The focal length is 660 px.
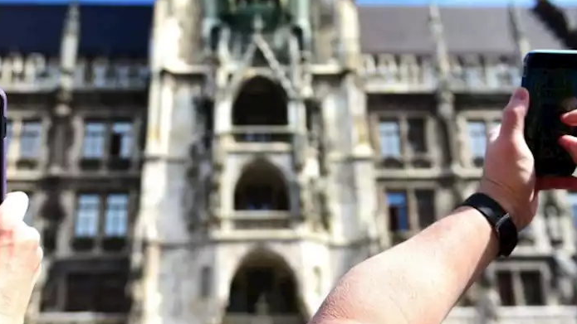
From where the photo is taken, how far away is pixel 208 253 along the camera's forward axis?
871 inches

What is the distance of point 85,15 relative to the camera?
1270 inches

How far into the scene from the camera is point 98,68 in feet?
91.3

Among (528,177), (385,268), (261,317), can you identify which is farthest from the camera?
(261,317)

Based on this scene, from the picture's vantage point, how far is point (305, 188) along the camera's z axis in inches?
898

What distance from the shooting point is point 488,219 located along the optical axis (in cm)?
169

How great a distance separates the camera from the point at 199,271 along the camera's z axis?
22.2 metres

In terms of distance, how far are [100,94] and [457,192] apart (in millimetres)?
14908

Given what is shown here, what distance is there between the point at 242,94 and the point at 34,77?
30.0 ft

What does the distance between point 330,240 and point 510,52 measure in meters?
14.2

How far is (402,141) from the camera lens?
27.3m

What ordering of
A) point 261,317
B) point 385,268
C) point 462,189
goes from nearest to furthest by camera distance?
point 385,268 → point 261,317 → point 462,189

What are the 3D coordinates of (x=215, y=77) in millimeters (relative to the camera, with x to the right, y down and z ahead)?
(-2756, -3180, 24820)

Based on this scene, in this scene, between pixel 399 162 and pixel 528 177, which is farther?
pixel 399 162

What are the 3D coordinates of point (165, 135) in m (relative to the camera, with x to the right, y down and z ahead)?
(-4.61, -1.00, 24.68)

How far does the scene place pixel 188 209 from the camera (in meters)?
23.5

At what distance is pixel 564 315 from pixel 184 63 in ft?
55.6

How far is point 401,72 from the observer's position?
28.8m

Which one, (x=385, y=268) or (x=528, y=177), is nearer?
(x=385, y=268)

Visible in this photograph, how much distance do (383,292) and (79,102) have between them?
27143 millimetres

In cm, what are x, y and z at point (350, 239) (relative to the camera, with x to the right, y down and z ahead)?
(218, 272, 2349)

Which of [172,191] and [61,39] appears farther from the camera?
[61,39]

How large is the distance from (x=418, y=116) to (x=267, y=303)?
10352 millimetres
